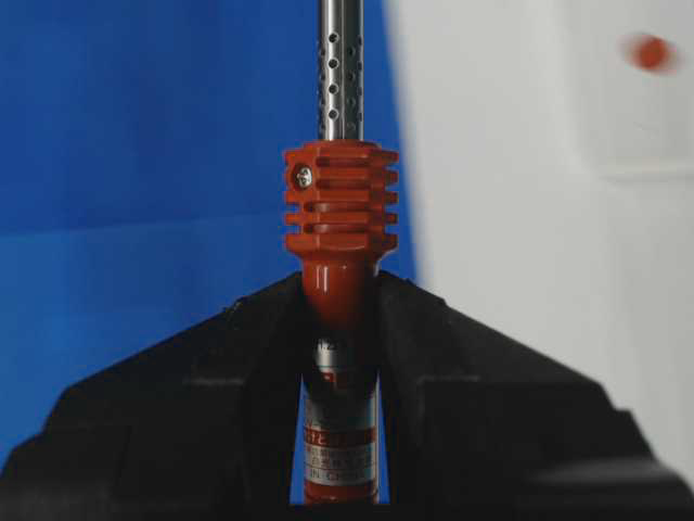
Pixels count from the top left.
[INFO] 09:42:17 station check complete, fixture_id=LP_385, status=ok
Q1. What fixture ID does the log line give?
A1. The fixture ID is LP_385.

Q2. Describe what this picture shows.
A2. A black gripper holds a red-orange tool with a perforated metal shaft, with a blue surface on the left and a blurry white one on the right.

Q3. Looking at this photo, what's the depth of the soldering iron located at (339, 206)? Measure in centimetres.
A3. 14.3 cm

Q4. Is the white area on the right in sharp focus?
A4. No, it's blurry.

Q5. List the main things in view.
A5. Black gripper jaws, red-orange tool with a metal shaft, blue surface, white surface, blurry orange-red spot

